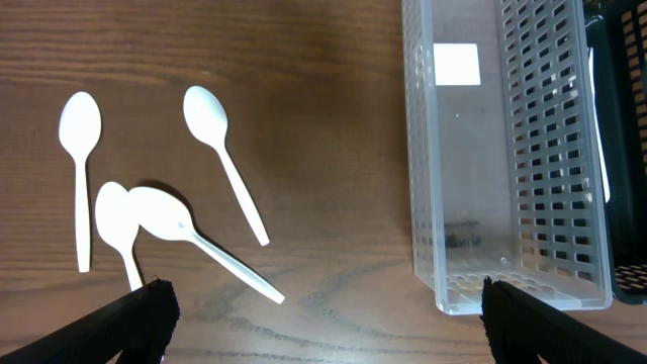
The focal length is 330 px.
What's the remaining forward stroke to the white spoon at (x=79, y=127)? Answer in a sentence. Looking down the gripper's axis, the fingertips are behind the white spoon at (x=79, y=127) by 22.6 cm.
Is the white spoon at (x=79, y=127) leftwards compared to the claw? yes
